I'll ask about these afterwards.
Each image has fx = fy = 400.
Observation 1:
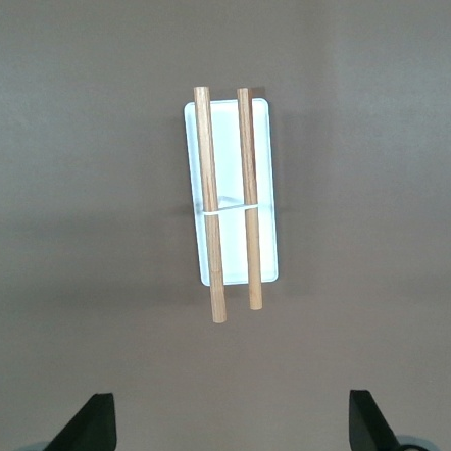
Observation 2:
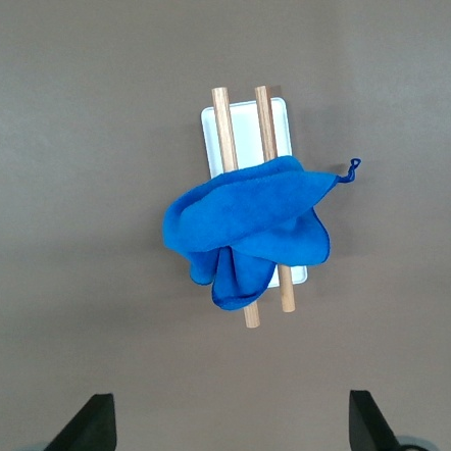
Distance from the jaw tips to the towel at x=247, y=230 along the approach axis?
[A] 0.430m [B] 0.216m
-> [B] 0.216m
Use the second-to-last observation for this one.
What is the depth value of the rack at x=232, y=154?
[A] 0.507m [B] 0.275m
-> [A] 0.507m
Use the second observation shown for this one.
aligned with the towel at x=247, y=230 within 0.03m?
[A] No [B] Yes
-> [A] No
